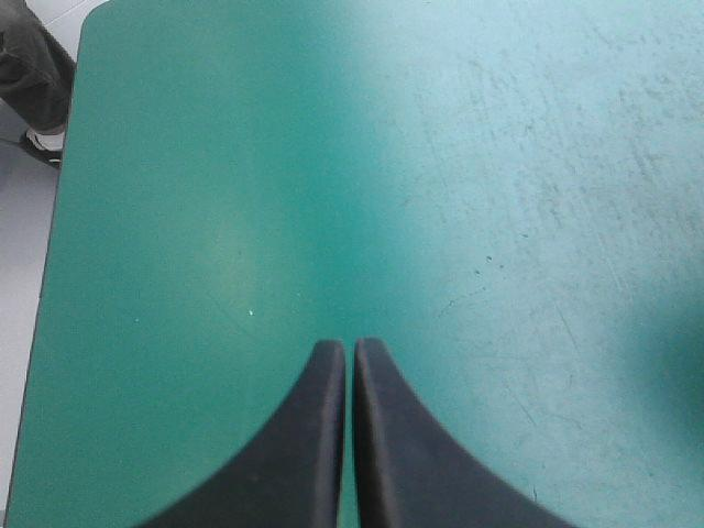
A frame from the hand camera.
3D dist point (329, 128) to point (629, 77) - 24 cm
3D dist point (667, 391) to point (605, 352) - 4 cm
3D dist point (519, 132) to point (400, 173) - 10 cm
